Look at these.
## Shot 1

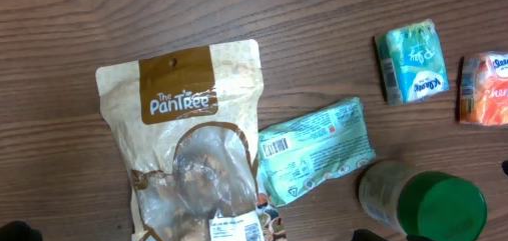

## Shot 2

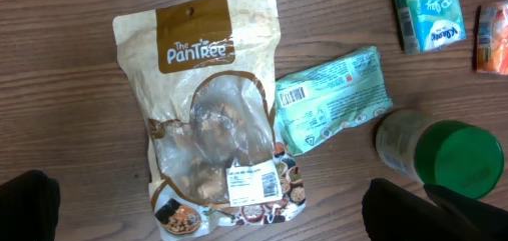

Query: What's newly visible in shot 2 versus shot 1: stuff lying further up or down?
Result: down
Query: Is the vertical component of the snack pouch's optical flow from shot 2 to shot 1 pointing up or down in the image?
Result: down
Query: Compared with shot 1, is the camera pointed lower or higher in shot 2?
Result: lower
